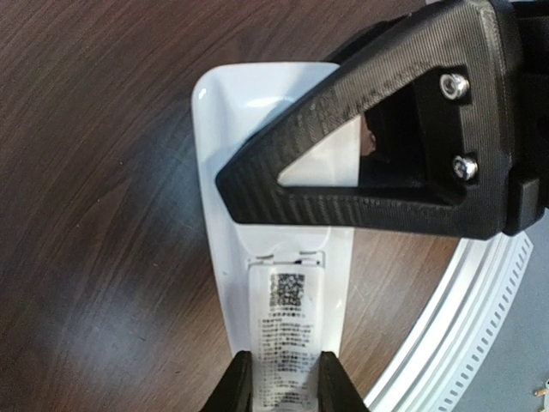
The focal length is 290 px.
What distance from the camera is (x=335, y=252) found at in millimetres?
89

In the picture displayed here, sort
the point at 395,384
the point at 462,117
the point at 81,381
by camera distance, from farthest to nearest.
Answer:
the point at 395,384 → the point at 81,381 → the point at 462,117

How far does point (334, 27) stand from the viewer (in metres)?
0.236

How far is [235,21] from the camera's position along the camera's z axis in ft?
0.714

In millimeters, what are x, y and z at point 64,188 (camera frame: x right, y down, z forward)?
(-172, -21, 184)

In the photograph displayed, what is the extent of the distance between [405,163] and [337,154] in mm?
30

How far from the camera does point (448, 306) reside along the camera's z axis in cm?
24.3

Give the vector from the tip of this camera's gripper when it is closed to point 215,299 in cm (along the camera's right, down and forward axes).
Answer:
(-5.0, 0.9, 11.0)

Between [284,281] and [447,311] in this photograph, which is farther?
[447,311]

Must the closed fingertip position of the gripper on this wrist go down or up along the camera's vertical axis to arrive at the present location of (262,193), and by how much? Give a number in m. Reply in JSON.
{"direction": "up", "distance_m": 0.058}

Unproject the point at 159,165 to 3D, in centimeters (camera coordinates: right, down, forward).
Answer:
(-9.1, -3.7, 20.0)

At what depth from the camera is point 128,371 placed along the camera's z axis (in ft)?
0.610

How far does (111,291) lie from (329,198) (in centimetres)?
19.3

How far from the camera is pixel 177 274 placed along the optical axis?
0.653 feet

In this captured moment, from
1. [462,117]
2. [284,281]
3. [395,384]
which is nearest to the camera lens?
[462,117]

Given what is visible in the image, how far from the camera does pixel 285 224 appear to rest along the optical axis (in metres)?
0.076

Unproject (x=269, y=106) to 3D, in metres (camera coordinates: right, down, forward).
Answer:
(-0.003, -0.027, 0.069)

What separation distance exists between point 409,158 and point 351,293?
0.159 m

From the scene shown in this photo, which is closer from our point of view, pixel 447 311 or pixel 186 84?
pixel 186 84

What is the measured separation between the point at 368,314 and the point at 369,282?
2.8 centimetres

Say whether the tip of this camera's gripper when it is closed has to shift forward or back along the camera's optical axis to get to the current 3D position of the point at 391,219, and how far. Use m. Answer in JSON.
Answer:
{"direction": "back", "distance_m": 0.020}

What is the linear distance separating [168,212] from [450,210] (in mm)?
183

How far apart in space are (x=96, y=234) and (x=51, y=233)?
44 mm

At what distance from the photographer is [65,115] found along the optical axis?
185 millimetres

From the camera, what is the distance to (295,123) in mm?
64

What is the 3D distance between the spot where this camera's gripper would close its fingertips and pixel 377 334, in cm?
16.5

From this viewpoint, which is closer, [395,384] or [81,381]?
[81,381]
